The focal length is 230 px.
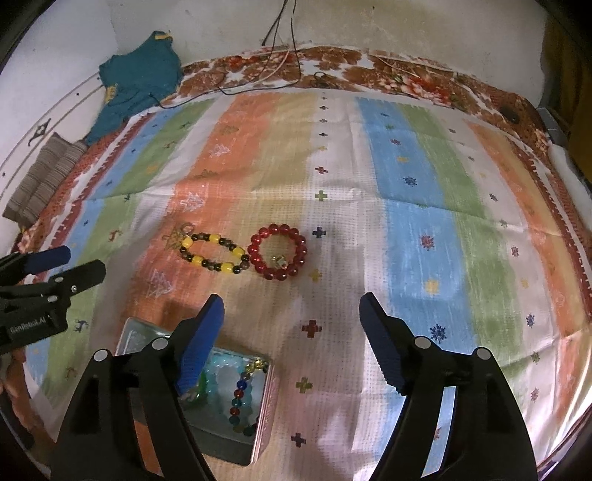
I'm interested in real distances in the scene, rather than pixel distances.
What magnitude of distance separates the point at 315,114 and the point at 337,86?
0.700 feet

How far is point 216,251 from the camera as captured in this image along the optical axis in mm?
271

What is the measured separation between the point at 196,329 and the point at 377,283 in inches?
7.87

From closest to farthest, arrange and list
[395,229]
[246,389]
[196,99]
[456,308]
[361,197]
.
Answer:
1. [246,389]
2. [456,308]
3. [395,229]
4. [361,197]
5. [196,99]

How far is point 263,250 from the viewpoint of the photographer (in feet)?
0.878

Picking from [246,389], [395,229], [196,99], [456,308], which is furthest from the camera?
[196,99]

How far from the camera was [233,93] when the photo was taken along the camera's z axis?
1.733 feet

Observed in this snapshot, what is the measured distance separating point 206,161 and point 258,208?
162 millimetres

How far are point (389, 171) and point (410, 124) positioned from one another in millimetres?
209

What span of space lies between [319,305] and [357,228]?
4.18 inches

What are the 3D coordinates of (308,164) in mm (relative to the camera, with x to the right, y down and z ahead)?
(20, -119, 338)

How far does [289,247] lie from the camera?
267 mm

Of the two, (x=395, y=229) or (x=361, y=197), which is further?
(x=361, y=197)

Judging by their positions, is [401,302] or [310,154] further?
[310,154]

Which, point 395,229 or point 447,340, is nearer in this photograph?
point 447,340

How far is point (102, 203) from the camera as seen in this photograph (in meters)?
0.335

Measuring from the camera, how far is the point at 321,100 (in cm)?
47.4

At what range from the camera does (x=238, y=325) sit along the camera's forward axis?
0.724 ft

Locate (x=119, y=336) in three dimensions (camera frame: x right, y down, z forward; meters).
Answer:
(-0.213, 0.115, 0.197)

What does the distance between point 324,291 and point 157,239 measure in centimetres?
23.5

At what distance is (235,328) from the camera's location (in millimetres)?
219

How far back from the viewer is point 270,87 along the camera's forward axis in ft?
1.763

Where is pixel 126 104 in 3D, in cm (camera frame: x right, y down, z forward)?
(-61.9, -50.5, 54.5)
